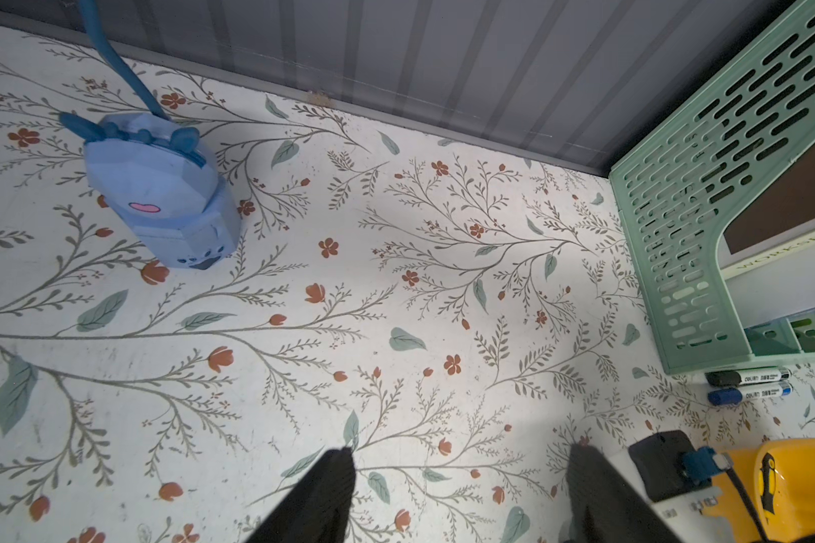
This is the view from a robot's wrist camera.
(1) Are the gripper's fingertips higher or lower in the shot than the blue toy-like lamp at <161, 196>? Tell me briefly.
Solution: The gripper's fingertips are lower in the shot.
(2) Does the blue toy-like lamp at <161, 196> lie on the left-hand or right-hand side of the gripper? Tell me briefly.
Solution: Confirmed: left.
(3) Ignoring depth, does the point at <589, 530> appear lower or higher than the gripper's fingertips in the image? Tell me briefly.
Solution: In the image, the point at <589, 530> appears lower than the gripper's fingertips.
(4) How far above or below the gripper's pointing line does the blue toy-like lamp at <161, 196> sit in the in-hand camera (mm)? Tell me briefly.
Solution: About 41 millimeters up.
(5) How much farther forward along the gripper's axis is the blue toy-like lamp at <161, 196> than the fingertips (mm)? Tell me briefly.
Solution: Looks like 114 millimeters.
